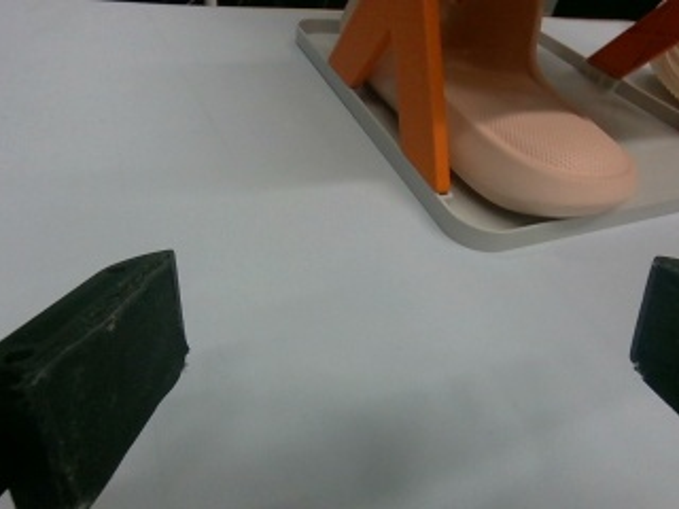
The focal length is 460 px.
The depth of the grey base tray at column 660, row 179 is 26.5 cm.
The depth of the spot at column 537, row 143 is 20.3 cm.
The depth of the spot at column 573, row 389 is 15.6 cm.
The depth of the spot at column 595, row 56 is 36.6 cm.
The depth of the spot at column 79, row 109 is 24.8 cm.
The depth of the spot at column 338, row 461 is 13.1 cm.
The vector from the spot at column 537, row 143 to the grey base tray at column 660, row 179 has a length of 12.1 cm.
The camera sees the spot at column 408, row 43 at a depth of 20.8 cm.
